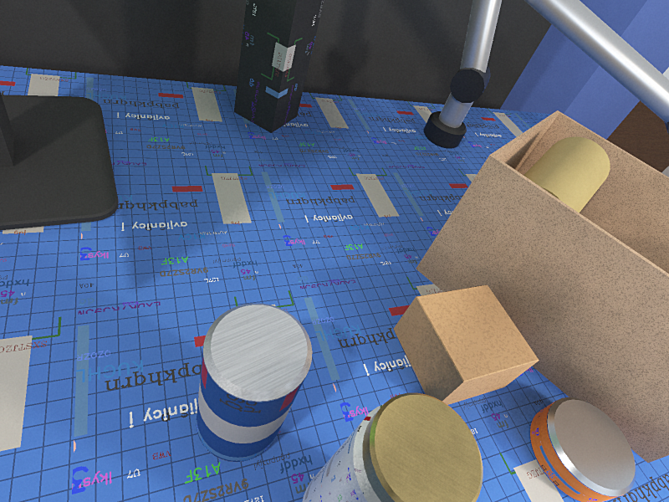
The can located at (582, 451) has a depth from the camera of 36.8 cm.
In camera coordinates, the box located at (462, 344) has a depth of 37.8 cm.
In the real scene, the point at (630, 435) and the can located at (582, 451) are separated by 9.4 cm, point to point.
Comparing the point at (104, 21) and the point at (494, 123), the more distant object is the point at (494, 123).
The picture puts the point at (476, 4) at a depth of 60.0 cm.
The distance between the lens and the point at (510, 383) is 43.9 cm.
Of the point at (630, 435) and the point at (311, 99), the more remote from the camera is the point at (311, 99).
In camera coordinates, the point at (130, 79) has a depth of 61.5 cm.
